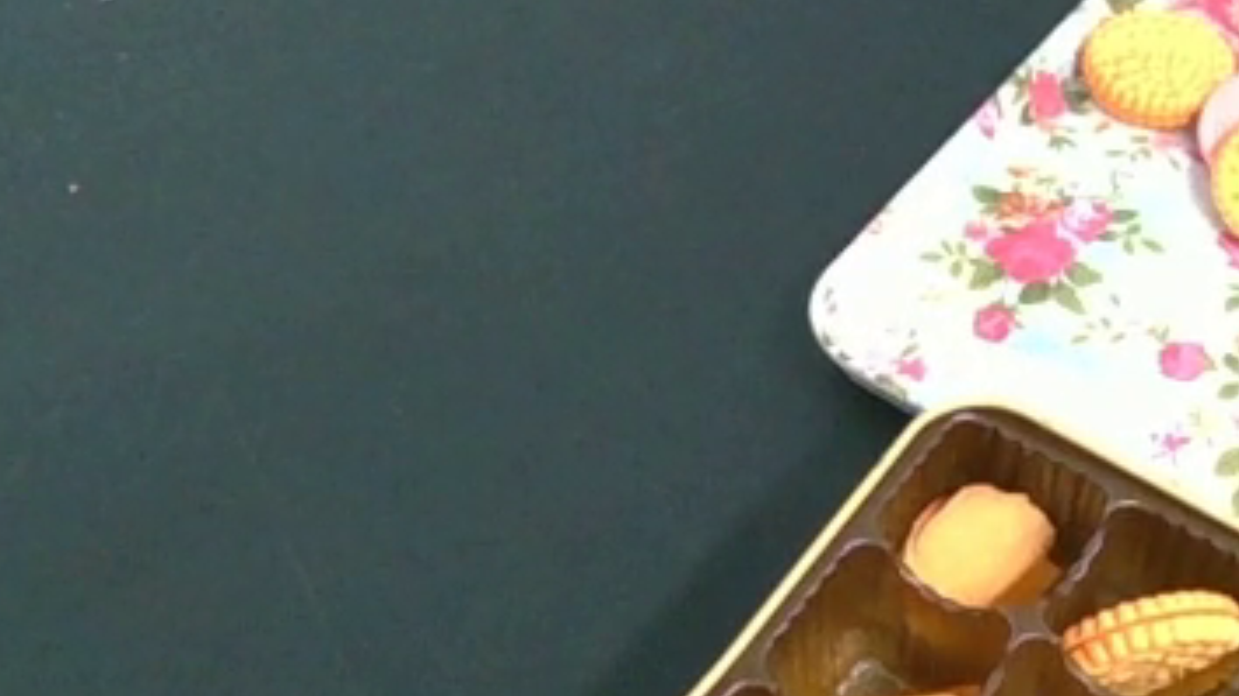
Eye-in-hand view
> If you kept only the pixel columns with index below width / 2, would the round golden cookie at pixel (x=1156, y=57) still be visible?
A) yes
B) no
B
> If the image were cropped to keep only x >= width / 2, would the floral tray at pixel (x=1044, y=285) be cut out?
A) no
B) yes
A
